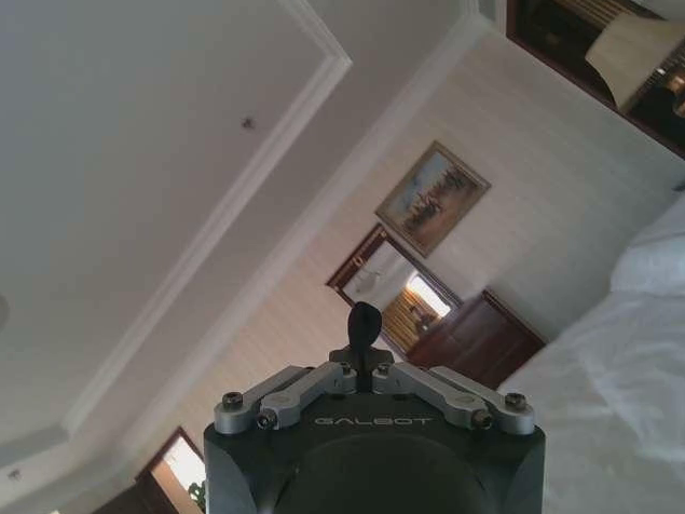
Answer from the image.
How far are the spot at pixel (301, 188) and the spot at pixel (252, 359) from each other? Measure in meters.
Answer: The estimated distance from the spot at pixel (252, 359) to the spot at pixel (301, 188) is 1.80 m.
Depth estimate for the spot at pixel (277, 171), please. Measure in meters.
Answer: Seen from the camera, the spot at pixel (277, 171) lies at a depth of 3.08 m.
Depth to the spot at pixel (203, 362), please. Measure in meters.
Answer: The spot at pixel (203, 362) is at a depth of 4.26 m.
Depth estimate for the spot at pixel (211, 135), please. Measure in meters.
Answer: Relative to the camera, the spot at pixel (211, 135) sits at a depth of 2.51 m.
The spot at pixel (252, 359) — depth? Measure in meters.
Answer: The camera depth at the spot at pixel (252, 359) is 4.18 m.
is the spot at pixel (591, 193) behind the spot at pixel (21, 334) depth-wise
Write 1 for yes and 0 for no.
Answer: 1
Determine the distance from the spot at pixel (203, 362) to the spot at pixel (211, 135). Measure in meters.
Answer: Between the spot at pixel (203, 362) and the spot at pixel (211, 135), the distance is 2.59 m.
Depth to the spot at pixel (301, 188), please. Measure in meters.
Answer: The distance from the camera to the spot at pixel (301, 188) is 3.52 m.
